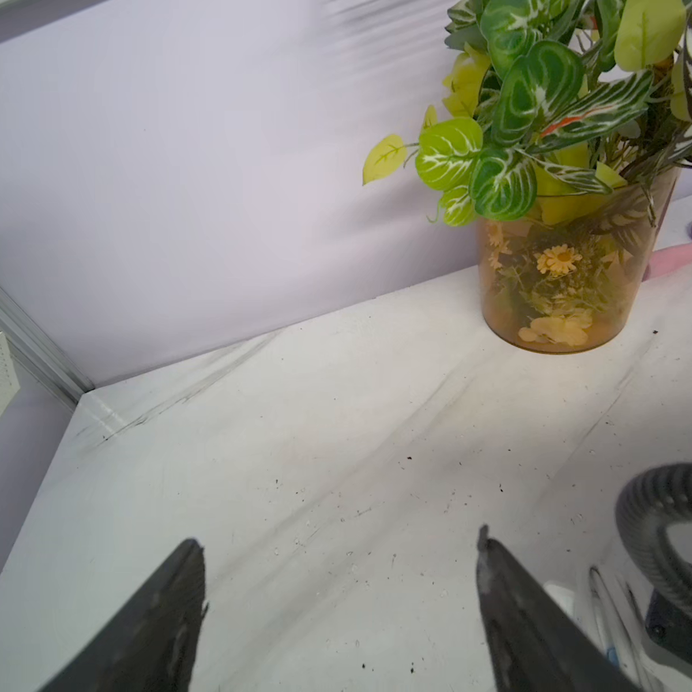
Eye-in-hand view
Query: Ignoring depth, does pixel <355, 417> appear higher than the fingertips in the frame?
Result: Yes.
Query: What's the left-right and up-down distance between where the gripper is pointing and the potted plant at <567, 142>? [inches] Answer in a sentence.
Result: Before approaching the potted plant at <567, 142>, the arm must first move 4.6 inches to the right and 3.3 inches up.
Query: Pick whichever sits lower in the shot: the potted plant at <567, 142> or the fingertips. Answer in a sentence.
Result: The fingertips are lower in the shot.
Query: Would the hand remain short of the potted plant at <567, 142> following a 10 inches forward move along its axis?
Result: No
